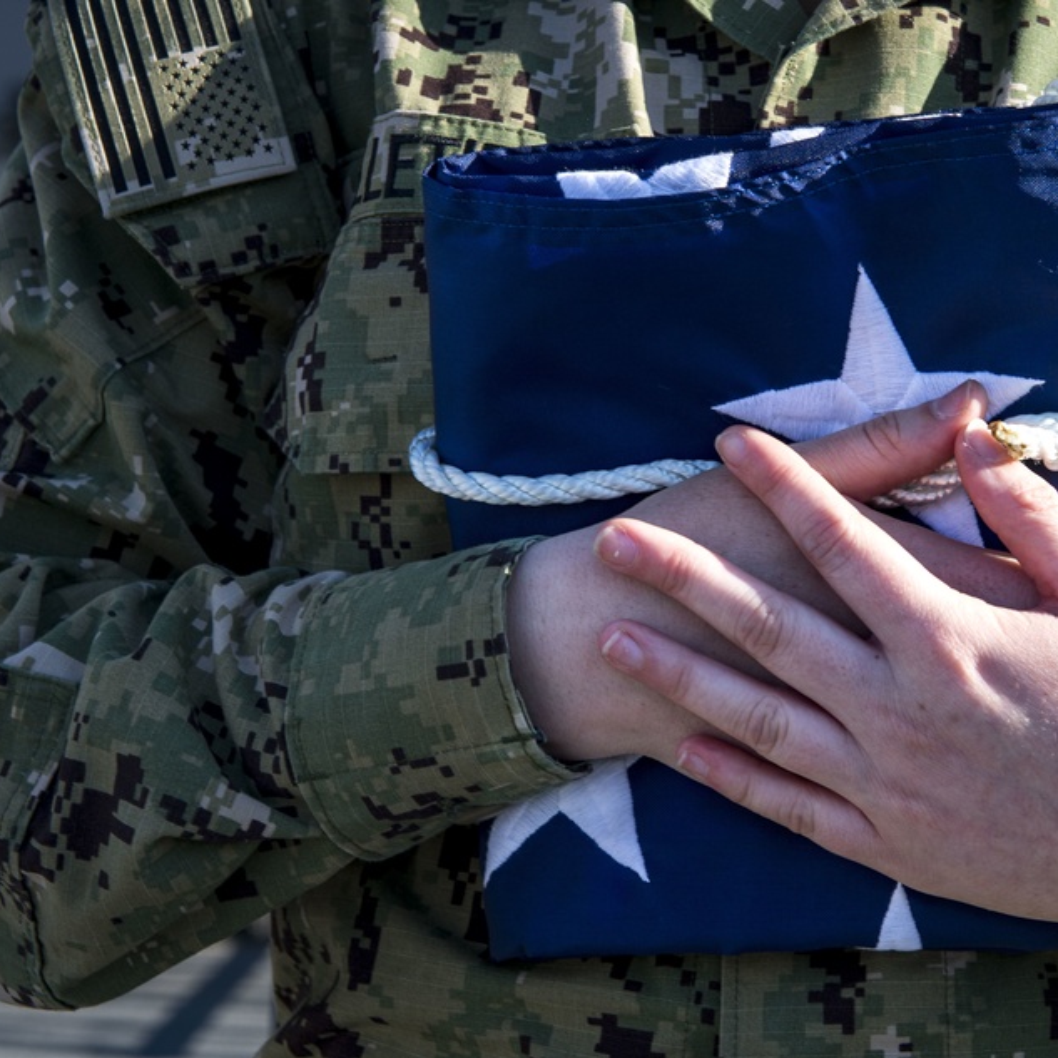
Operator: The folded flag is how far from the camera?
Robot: Approximately 587 millimeters
